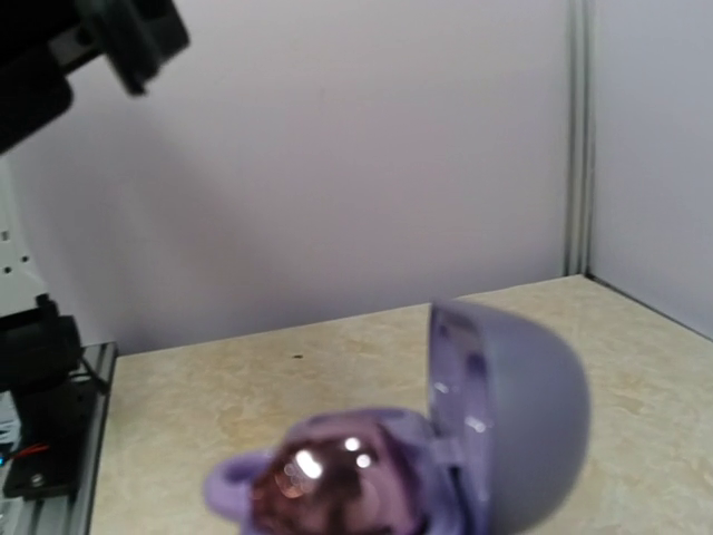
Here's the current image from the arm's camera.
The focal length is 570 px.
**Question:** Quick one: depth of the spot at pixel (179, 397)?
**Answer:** I'd estimate 60.3 cm.

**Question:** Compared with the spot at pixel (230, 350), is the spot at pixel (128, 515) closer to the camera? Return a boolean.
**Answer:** True

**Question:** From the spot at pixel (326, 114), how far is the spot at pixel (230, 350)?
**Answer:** Roughly 33.4 cm.

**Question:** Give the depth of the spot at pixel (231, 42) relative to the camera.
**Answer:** Its depth is about 67.7 cm.

